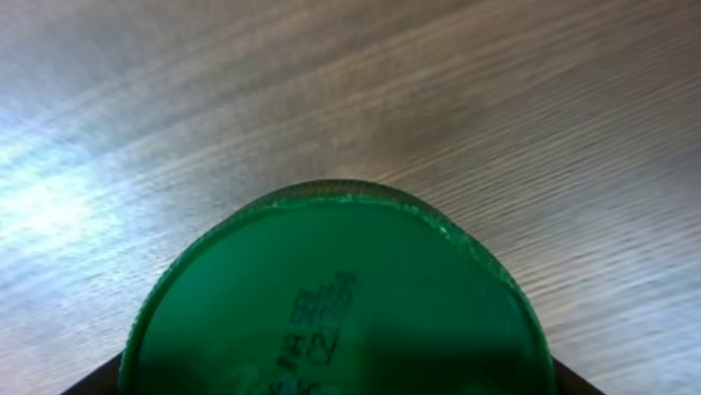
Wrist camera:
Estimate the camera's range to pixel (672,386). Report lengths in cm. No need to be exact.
23

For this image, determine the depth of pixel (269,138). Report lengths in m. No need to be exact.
0.20

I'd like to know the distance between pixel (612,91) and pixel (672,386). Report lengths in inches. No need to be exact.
6

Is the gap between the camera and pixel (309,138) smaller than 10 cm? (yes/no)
no

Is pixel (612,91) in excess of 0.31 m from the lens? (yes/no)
no

